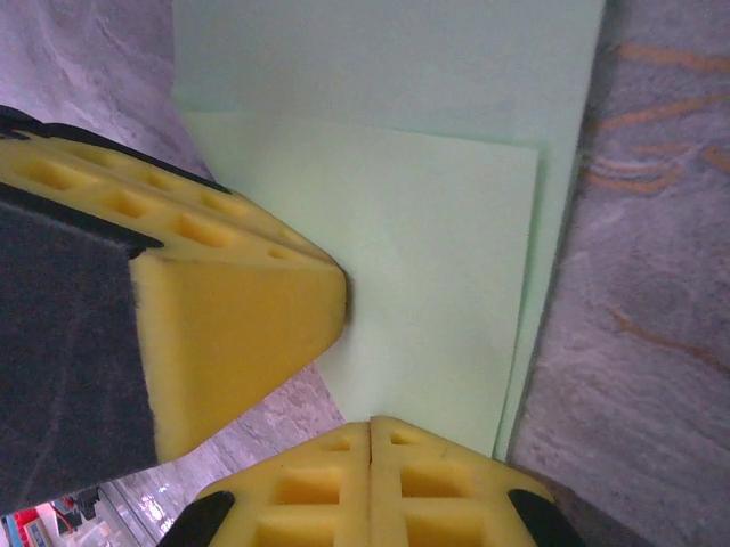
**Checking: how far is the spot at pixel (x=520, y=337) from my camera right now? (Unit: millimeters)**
67 millimeters

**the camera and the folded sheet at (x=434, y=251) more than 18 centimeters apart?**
no

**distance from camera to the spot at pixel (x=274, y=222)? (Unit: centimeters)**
9.5 centimeters

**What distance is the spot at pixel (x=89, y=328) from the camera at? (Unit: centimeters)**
6.1 centimeters

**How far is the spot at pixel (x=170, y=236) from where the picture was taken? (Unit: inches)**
2.6 inches

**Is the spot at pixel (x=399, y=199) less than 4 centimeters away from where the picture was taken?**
no

